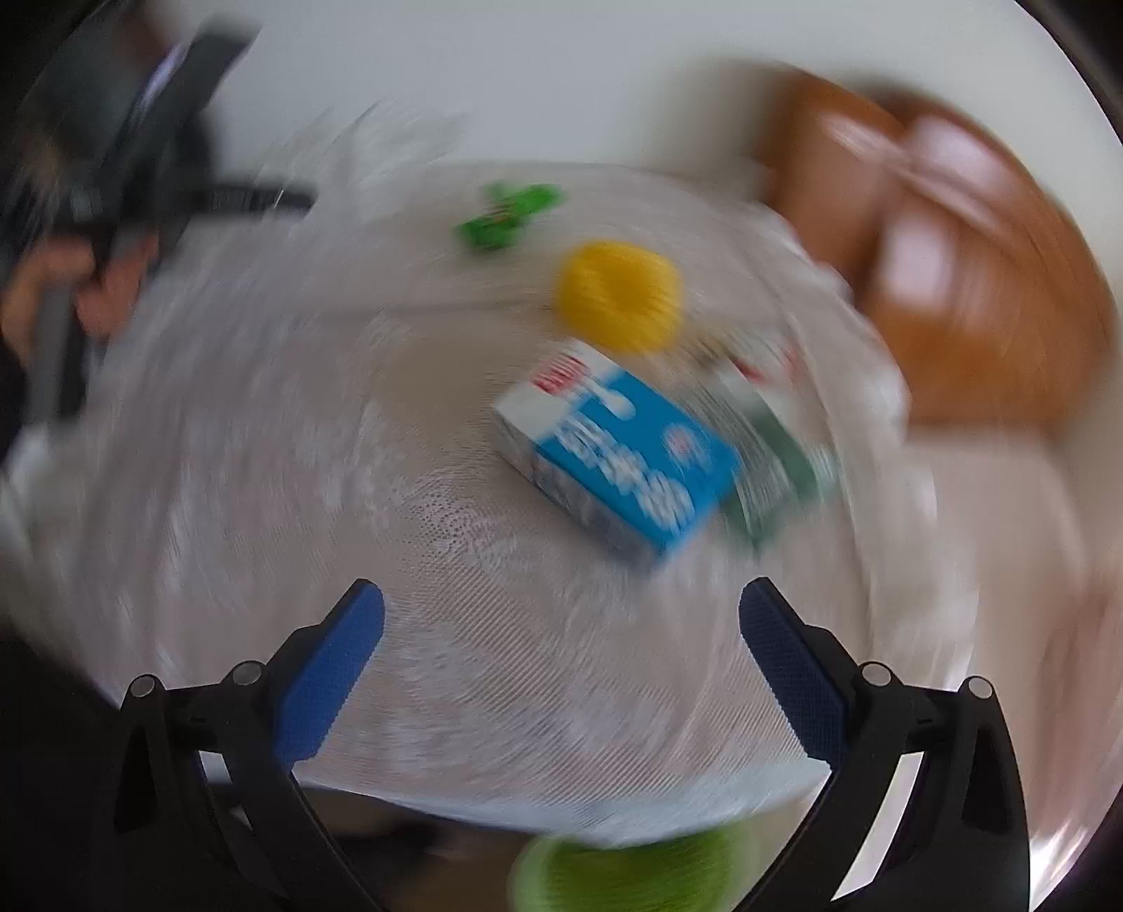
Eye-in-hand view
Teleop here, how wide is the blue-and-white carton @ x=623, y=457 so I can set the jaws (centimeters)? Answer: ~10 centimeters
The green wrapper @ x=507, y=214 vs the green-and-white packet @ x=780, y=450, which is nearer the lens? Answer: the green-and-white packet
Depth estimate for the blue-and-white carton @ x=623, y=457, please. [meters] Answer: ~0.19 meters
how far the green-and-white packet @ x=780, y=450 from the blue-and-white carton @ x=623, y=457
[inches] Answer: ~3 inches
